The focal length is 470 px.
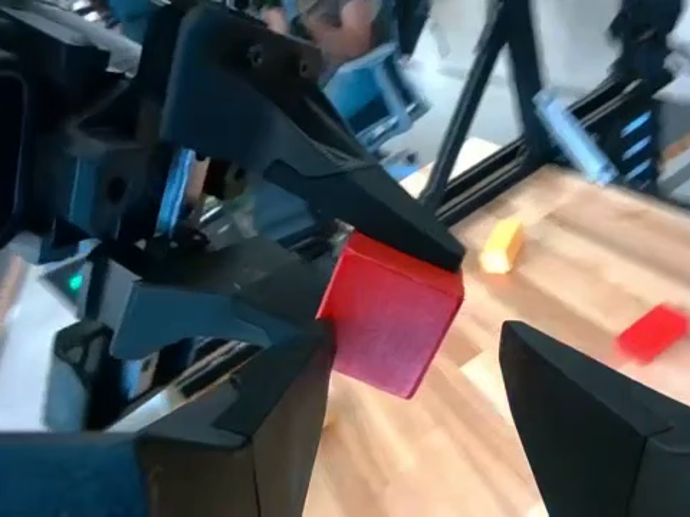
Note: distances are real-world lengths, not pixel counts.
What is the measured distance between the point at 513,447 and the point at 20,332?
312.1cm

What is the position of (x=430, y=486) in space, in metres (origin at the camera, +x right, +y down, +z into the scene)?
(0.072, 0.190, 0.381)

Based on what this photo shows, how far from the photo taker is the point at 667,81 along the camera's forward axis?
0.70m

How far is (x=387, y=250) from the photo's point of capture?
121 millimetres

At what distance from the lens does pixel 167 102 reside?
12.9 cm

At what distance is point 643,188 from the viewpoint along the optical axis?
21.45 inches

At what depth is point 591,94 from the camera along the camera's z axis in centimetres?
73.3

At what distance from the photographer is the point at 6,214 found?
133 mm

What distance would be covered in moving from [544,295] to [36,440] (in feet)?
1.66

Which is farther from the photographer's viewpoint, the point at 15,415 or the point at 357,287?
the point at 15,415

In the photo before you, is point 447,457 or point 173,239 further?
point 447,457

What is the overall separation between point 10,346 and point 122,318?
3.14m

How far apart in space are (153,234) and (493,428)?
0.34 metres

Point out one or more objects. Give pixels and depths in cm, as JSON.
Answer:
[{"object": "cube", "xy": [390, 315], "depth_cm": 11.4}]

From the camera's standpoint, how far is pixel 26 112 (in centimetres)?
12.9

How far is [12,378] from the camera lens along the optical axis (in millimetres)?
2422

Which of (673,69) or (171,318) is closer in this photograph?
(171,318)

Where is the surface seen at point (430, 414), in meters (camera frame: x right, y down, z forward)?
(0.081, 0.147, 0.433)
